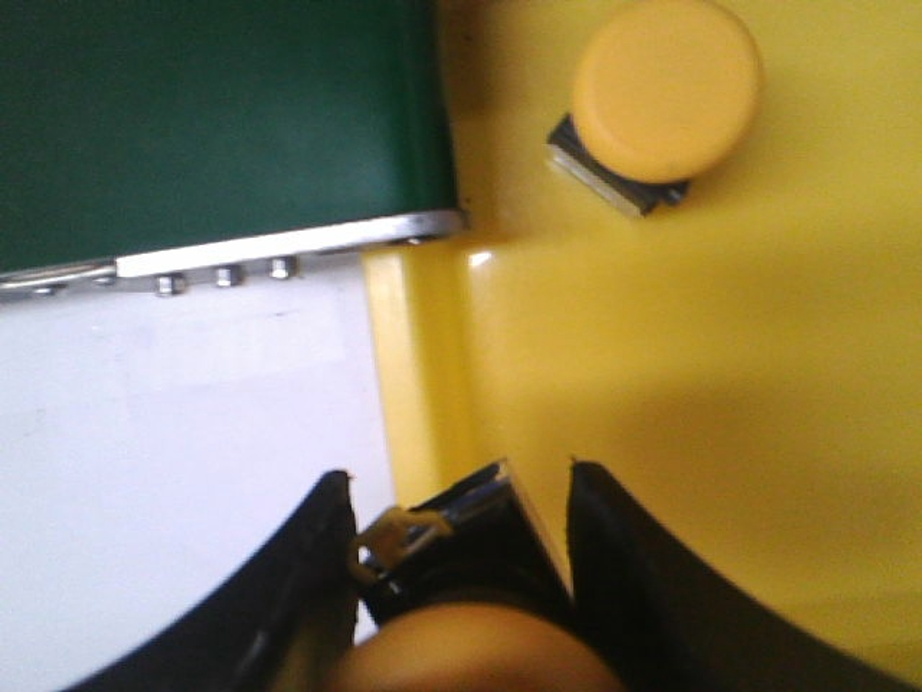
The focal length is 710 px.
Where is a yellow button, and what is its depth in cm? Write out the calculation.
Position in the image: (667, 90)
Endpoints: (574, 91), (758, 91)
Span in the image = 758 − 574 = 184 px
Physical span ≈ 3.7 cm
Depth = focal length × physical span / span in the image = 710 × 3.7 / 184 = 14.3 cm
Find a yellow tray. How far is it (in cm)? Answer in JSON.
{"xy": [718, 346], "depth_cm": 22.1}
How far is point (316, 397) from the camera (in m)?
0.238
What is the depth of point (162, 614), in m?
0.246
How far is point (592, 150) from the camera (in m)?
0.152
